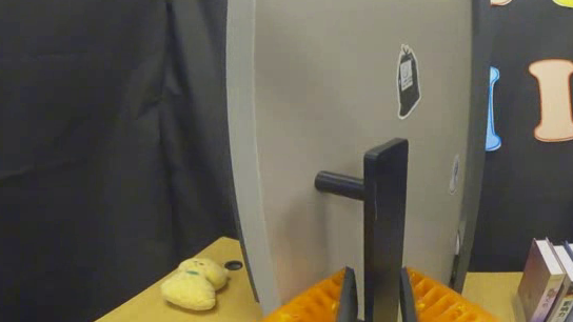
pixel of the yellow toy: (196, 284)
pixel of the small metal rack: Small metal rack not visible.
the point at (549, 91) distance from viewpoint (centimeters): 80.7
